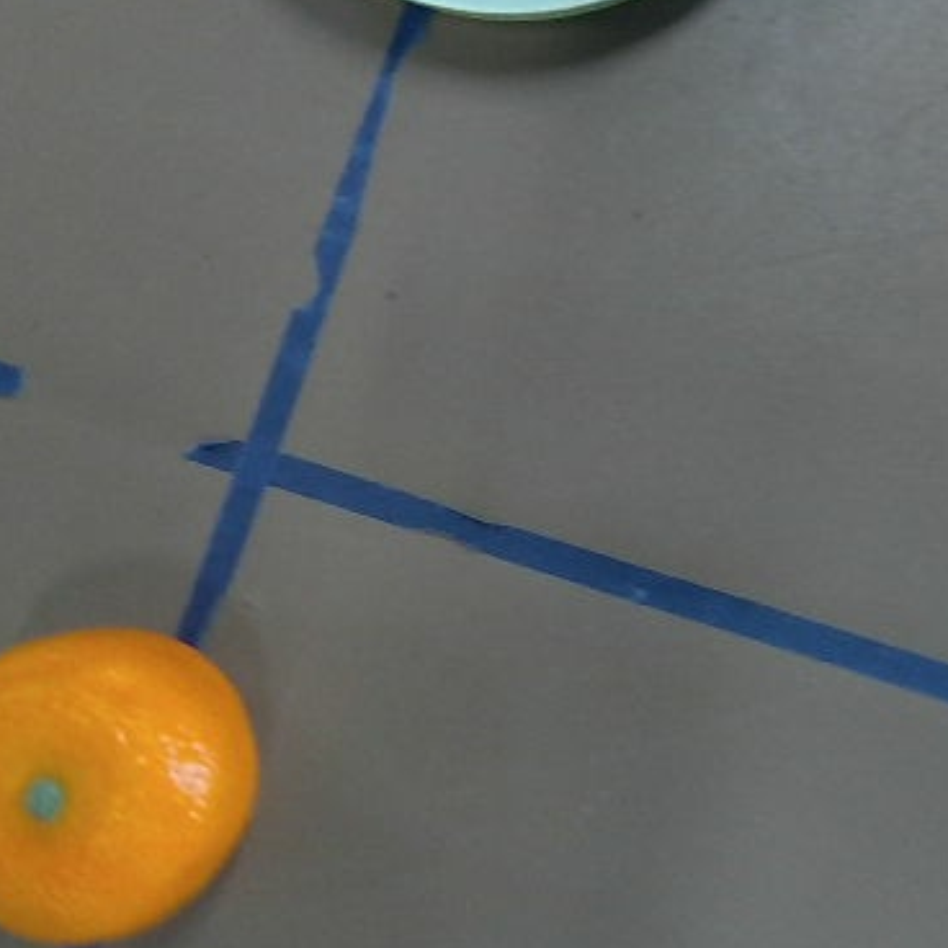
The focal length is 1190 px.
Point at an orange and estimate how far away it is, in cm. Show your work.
Pixel: (88, 794)
Edges: (90, 629), (90, 941)
Size in the image = 941 - 629 = 312 px
Physical size ≈ 7.2 cm
Depth = focal length × physical size / size in the image = 1190 × 7.2 / 312 = 27.5 cm
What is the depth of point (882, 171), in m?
0.341
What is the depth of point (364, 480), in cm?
33.1
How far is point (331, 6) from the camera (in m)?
0.352
